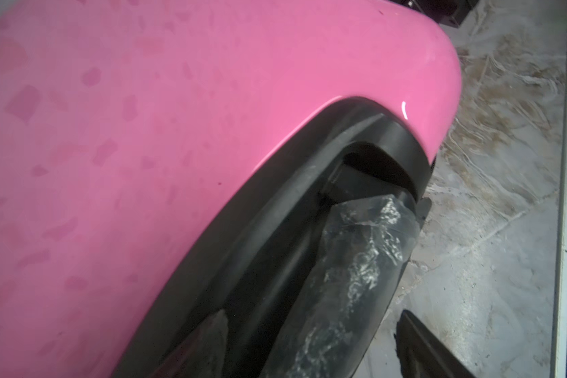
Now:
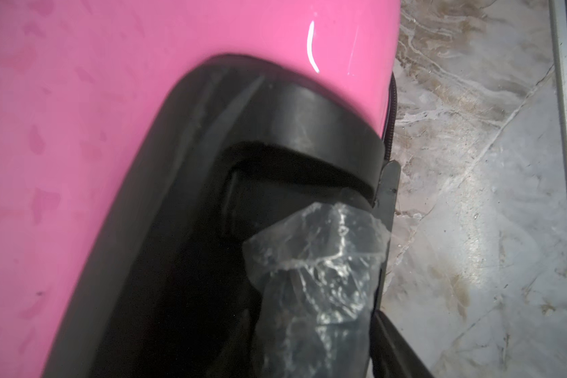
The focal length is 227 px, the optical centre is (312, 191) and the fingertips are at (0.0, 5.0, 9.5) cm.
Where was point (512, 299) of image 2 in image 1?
[491, 370]
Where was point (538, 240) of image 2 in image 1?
[523, 324]
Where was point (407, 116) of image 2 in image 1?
[435, 186]
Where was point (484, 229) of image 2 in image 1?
[478, 299]
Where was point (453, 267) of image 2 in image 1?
[444, 322]
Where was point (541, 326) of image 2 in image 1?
out of view
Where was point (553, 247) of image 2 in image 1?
[535, 335]
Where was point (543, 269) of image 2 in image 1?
[523, 351]
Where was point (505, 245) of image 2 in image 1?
[493, 319]
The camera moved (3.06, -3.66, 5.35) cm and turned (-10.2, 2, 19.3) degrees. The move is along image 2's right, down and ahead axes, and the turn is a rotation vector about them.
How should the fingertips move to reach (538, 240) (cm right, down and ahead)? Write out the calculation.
Match in image 1: (523, 324)
Lens distortion: small, but non-square pixels can throw off triangulation
Estimated depth ≈ 22.4 cm
Right of the camera ≈ 22.3 cm
Down from the camera ≈ 4.5 cm
From the fingertips = (right, down, depth) - fingertips = (22.3, 4.5, 22.4) - (0.0, 5.0, 9.5) = (22.3, -0.5, 12.9) cm
Between the fingers? no
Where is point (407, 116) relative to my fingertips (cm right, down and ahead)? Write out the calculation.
Match in image 1: (435, 186)
Lens distortion: small, but non-square pixels can throw off triangulation
Estimated depth ≈ 25.9 cm
Right of the camera ≈ 10.9 cm
Down from the camera ≈ -8.0 cm
From the fingertips = (right, down, depth) - fingertips = (10.9, -8.0, 25.9) - (0.0, 5.0, 9.5) = (10.9, -13.0, 16.4) cm
Between the fingers? no
